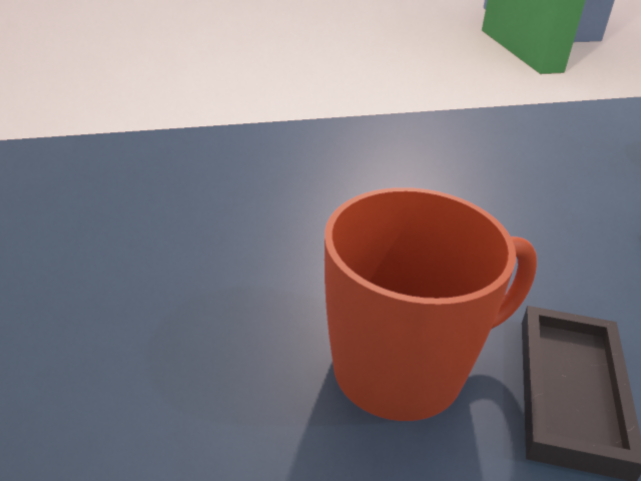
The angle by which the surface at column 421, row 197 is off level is 88 degrees.
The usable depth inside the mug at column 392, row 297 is 8.4 cm.
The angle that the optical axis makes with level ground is 37 degrees.
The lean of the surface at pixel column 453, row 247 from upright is 4 degrees.
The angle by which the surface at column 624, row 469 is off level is 90 degrees.
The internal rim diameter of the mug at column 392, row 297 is 8.2 cm.
